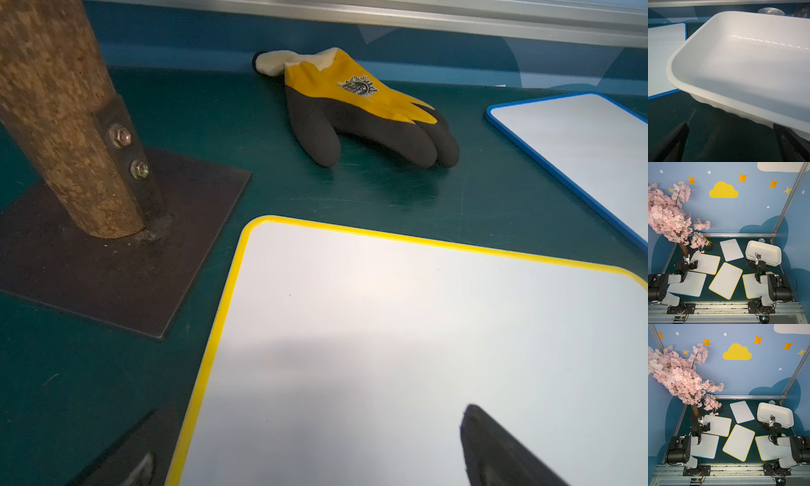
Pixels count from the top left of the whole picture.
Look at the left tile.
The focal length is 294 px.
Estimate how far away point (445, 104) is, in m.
0.332
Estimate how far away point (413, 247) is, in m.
0.210
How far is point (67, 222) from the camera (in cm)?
19.4
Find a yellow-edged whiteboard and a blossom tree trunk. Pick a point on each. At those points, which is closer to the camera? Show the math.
Yellow-edged whiteboard: pixel (421, 347), depth ≈ 16.9 cm
Blossom tree trunk: pixel (34, 96), depth ≈ 12.7 cm
Depths: 12.7 < 16.9
Closer: blossom tree trunk
